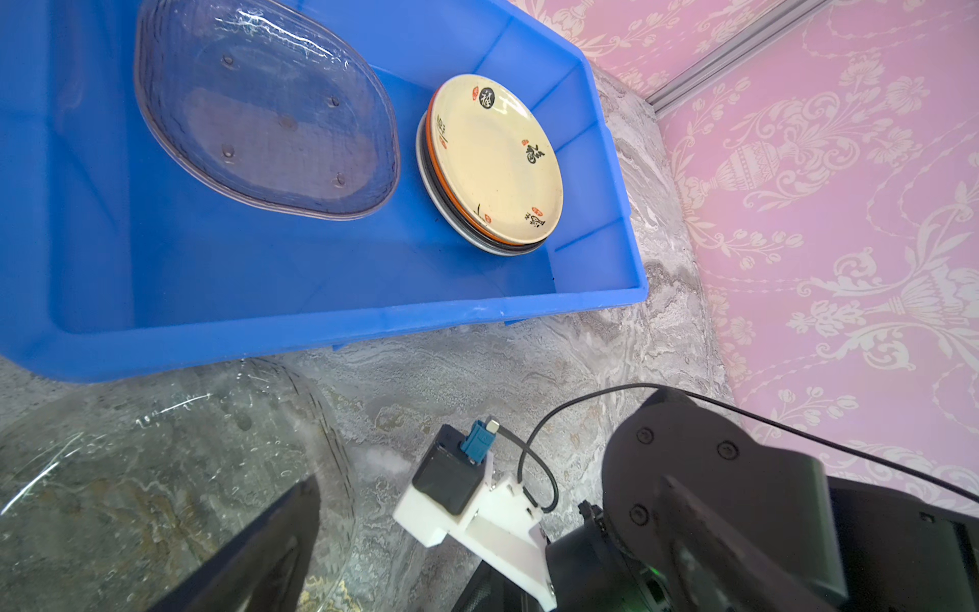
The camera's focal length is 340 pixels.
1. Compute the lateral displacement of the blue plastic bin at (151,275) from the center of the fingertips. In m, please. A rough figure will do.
left 0.18 m
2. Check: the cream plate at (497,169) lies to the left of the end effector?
nope
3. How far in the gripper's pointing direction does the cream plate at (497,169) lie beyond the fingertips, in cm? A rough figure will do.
28 cm
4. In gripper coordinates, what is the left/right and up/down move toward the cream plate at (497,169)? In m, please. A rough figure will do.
right 0.01 m, up 0.05 m
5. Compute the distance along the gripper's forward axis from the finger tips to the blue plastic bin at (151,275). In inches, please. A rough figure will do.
4 in
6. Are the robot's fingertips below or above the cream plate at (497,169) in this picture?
below
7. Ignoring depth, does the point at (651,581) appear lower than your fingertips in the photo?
yep
